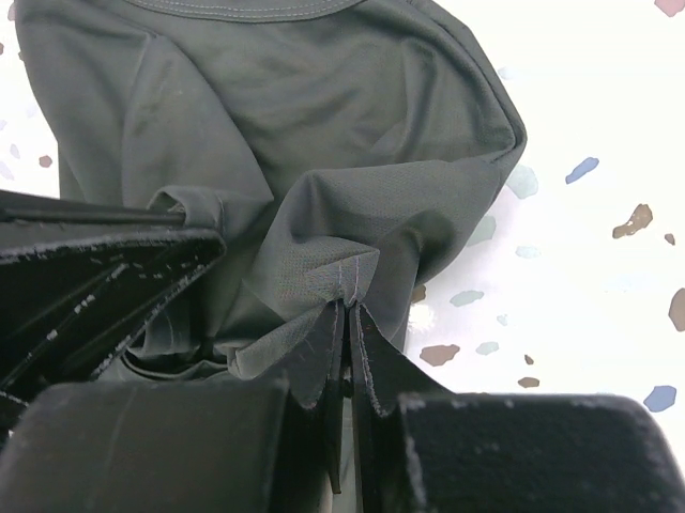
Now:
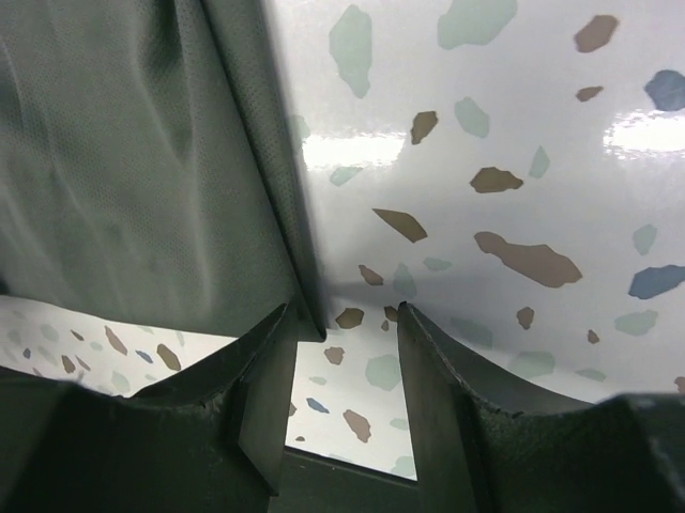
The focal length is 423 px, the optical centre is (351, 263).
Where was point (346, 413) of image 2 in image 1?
out of view
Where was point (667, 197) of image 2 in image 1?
out of view
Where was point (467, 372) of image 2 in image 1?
on the gripper
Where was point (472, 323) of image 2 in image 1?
out of view
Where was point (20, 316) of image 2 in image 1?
out of view
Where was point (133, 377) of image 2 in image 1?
out of view
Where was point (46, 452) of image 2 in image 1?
on the gripper
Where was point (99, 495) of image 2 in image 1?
on the gripper
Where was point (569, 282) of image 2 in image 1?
out of view
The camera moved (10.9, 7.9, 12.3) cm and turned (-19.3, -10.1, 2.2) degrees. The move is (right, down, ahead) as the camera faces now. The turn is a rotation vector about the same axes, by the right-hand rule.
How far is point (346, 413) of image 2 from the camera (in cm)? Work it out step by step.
Same point in image 1: out of view, so can't triangulate
Depth: about 19.2 cm
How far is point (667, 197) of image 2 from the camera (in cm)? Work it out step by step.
Same point in image 1: out of view, so can't triangulate
Depth: about 10.2 cm
